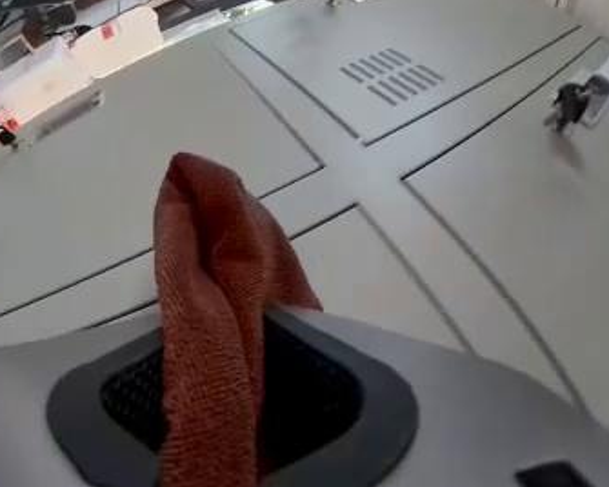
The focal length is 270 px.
### depth from camera for the cloth at (219,266)
Give it in millimetres.
100 millimetres.

### Need the closer of the point at (133,324) and the point at (337,306) to the camera.
The point at (133,324).

### Q: distance between the locker door at (475,191) and the cloth at (219,266) in millimetres?
142 millimetres.

